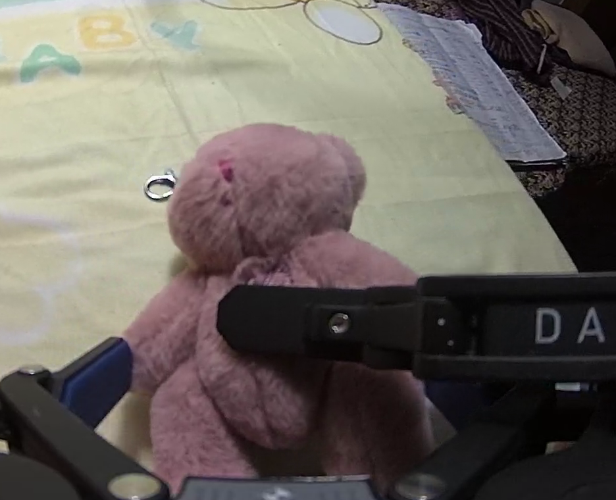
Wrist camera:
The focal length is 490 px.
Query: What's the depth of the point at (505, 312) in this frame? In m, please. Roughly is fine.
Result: 0.08 m
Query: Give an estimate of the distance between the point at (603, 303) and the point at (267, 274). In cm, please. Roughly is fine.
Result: 10 cm
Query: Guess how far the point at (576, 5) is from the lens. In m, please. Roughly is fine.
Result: 1.02 m
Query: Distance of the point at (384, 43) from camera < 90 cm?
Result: Yes
